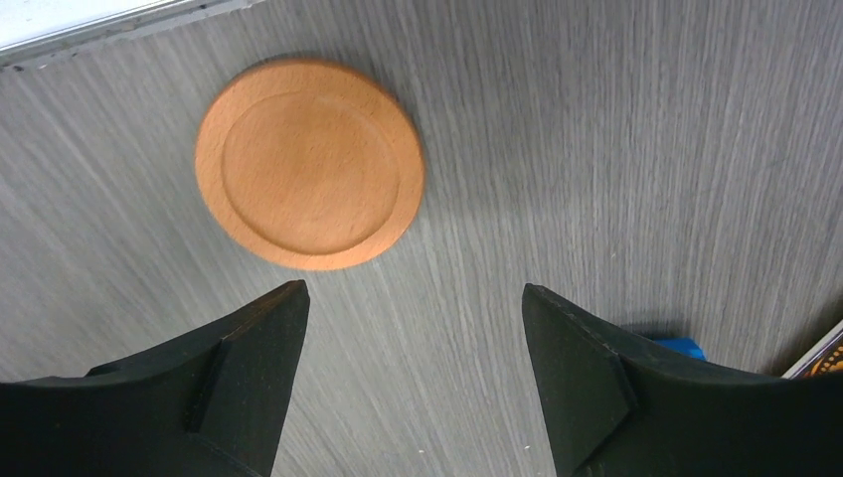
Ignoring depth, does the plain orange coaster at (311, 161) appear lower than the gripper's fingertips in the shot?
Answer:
No.
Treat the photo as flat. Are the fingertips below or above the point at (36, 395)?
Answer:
In the photo, the fingertips are above the point at (36, 395).
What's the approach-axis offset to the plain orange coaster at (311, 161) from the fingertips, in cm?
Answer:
It's 5.0 cm.
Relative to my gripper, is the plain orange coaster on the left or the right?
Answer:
Left for the plain orange coaster.
